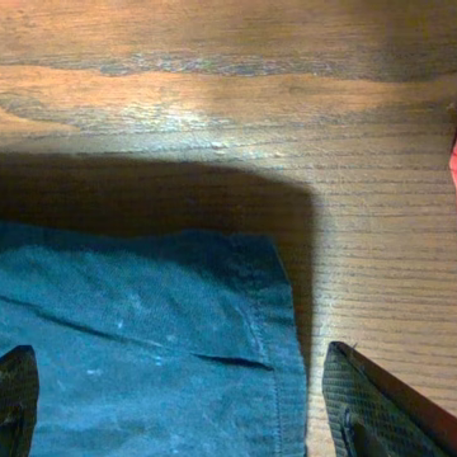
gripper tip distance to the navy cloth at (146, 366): 10 cm
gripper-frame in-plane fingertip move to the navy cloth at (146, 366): left: 1 cm, then down: 6 cm
